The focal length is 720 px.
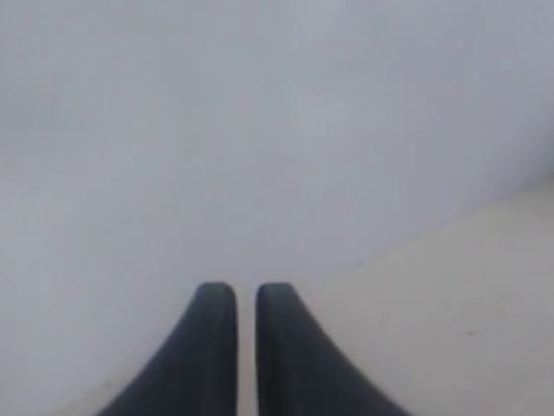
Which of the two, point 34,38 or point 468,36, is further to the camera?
point 468,36

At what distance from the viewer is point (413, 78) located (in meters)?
0.780

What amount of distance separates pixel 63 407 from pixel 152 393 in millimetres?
557

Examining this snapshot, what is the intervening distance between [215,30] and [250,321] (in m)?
0.299

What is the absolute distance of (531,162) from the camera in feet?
3.242

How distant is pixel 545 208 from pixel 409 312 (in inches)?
13.34

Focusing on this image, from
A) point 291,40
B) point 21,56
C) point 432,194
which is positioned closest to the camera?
point 21,56

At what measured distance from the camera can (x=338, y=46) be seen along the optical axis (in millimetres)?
694

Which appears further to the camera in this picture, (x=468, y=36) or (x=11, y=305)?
(x=468, y=36)

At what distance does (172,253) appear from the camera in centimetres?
62.9

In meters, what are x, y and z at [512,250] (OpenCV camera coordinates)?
(0.277, 0.049, 0.872)

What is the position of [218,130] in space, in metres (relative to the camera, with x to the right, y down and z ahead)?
(-0.051, -0.068, 0.623)

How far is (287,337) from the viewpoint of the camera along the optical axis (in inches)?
3.71

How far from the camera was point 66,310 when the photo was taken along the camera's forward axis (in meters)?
0.571

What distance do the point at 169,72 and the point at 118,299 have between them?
0.632 feet

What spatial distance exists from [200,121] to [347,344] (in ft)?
0.841

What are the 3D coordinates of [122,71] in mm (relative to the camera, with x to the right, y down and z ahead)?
(-118, -104, 543)

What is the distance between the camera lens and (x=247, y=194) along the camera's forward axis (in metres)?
0.672

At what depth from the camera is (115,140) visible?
21.87 inches

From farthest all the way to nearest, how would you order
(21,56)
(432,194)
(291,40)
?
(432,194)
(291,40)
(21,56)

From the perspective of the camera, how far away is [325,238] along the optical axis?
77.1 cm

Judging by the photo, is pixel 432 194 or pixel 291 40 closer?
pixel 291 40

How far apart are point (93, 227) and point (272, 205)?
0.195 m
